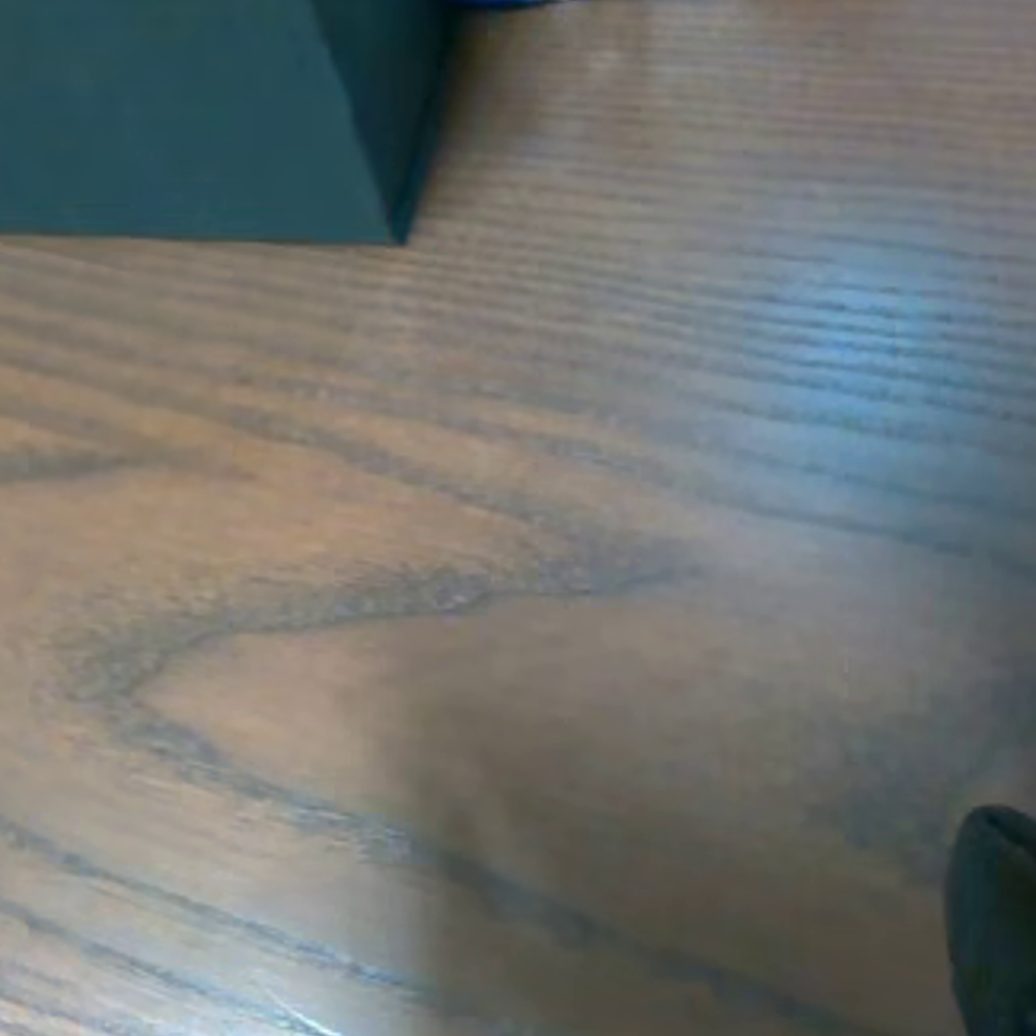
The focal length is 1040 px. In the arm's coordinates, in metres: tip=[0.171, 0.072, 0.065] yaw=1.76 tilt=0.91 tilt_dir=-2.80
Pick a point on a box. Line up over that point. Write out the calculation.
Box: at (151, 90)
Spot straight below the gripper: (524, 954)
Offset right in the picture ≈ -0.058 m
Offset up in the picture ≈ 0.148 m
Picture right, in the arm's axes = (cos(yaw), sin(yaw)) = (cos(1.76), sin(1.76)) = (-0.188, 0.982)
Picture up, in the arm's axes = (-sin(yaw), cos(yaw)) = (-0.982, -0.188)
Move = offset right × picture right + offset up × picture up = -0.058 × (-0.188, 0.982) + 0.148 × (-0.982, -0.188) = (-0.134, -0.085) m
Goal = tip + move = (0.171, 0.072) + (-0.134, -0.085) = (0.037, -0.013) m
Length of the move = √((-0.134)² + (-0.085)²) = 0.159 m
Lined up before the move (within 0.02 m)? 0.159 ≥ 0.02, so no
